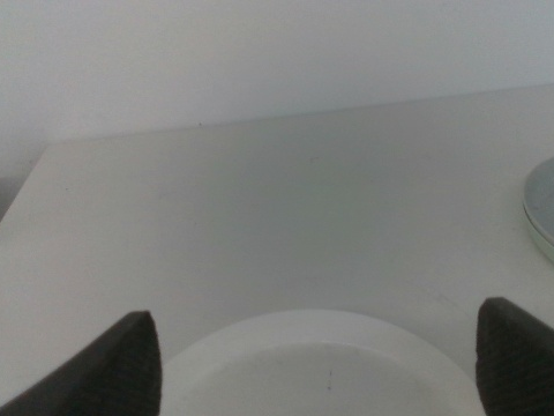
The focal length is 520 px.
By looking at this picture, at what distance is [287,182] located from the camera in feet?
1.685

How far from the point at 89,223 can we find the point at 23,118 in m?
0.219

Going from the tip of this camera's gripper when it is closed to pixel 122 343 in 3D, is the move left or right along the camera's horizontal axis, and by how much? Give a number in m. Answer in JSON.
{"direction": "left", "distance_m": 0.039}

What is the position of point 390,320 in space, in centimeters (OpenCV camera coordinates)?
(7.4, 7.3, 33.7)

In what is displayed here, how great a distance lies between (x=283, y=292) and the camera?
372 mm

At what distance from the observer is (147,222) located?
47.3 centimetres

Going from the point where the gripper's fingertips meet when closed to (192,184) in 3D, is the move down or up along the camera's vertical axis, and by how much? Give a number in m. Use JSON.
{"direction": "up", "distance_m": 0.055}

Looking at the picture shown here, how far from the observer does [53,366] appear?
0.335m

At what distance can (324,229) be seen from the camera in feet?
1.428

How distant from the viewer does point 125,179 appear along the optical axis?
1.798ft

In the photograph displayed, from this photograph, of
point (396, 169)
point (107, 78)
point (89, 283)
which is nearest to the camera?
point (89, 283)

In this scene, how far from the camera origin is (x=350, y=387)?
29.3 centimetres

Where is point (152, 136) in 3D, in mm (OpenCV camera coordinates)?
(-149, -86, 640)

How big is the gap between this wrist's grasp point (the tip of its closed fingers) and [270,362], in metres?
0.205

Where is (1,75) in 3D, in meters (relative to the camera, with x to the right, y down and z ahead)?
(-0.300, -0.144, 0.591)

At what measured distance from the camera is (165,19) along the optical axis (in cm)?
57.5

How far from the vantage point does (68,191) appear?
537mm

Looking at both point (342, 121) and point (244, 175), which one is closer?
point (244, 175)

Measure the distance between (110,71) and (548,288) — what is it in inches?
19.48

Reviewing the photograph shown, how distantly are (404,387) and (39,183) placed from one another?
0.434 m

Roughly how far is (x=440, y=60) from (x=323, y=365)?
45.5cm

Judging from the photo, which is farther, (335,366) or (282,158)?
(282,158)

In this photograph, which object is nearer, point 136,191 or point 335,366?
point 335,366

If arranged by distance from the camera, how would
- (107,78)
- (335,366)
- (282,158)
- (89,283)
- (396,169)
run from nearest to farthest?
(335,366) < (89,283) < (396,169) < (282,158) < (107,78)

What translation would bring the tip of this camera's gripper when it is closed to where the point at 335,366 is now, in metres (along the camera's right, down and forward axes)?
(0.024, 0.062, 0.187)

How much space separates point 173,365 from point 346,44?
43.4cm

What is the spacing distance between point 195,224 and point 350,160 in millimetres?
179
